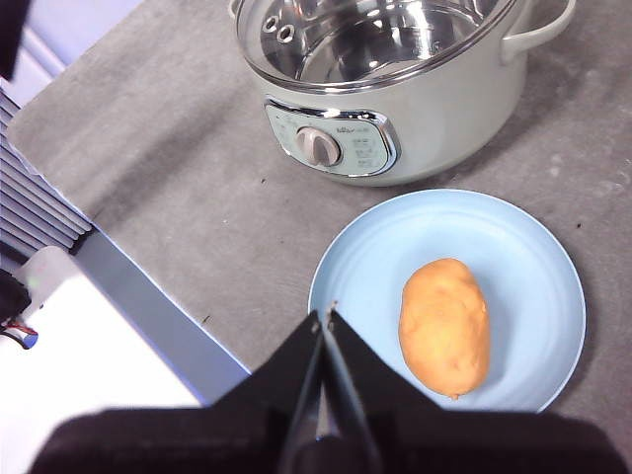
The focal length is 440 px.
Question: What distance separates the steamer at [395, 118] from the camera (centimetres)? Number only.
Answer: 33

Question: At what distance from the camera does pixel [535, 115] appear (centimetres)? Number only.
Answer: 42

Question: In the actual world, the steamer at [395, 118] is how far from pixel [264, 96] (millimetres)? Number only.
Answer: 115

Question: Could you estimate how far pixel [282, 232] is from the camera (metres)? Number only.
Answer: 0.44

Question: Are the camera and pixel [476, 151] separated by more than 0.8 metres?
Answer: No

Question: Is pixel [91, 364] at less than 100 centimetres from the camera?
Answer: Yes

